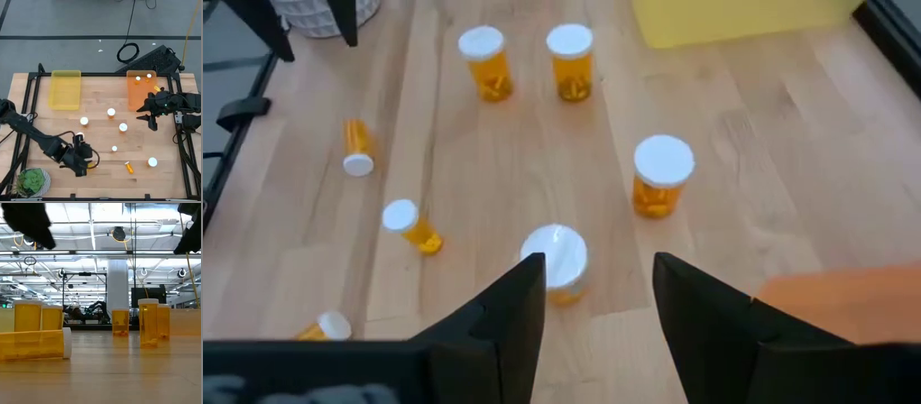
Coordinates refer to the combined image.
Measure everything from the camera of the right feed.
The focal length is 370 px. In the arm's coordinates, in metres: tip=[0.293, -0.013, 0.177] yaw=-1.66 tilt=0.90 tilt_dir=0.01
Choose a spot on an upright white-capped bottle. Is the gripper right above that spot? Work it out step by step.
Upright white-capped bottle: pixel (556, 260)
Going straight down, the gripper lands at: (607, 355)
Gap right in the image ≈ -0.031 m
Gap up in the image ≈ 0.050 m
Image right, in the arm's axes = (cos(yaw), sin(yaw)) = (cos(-1.66), sin(-1.66)) = (-0.089, -0.996)
Image up, in the arm's axes = (-sin(yaw), cos(yaw)) = (0.996, -0.089)
Move = gap right × image right + gap up × image up = -0.031 × (-0.089, -0.996) + 0.050 × (0.996, -0.089) = (0.053, 0.026) m
New position = tip + move = (0.293, -0.013) + (0.053, 0.026) = (0.346, 0.013) m
Length of the move = √(0.053² + 0.026²) = 0.059 m
Lined up (within 0.02 m)? 0.059 ≥ 0.02, so no
